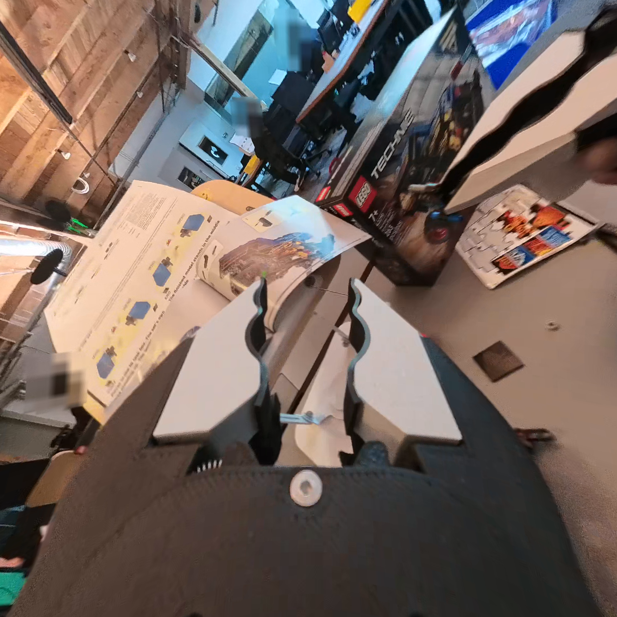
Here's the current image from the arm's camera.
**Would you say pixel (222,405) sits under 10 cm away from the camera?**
Yes.

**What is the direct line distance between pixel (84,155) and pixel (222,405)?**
696.9 cm.

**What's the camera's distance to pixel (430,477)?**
5.4 cm.

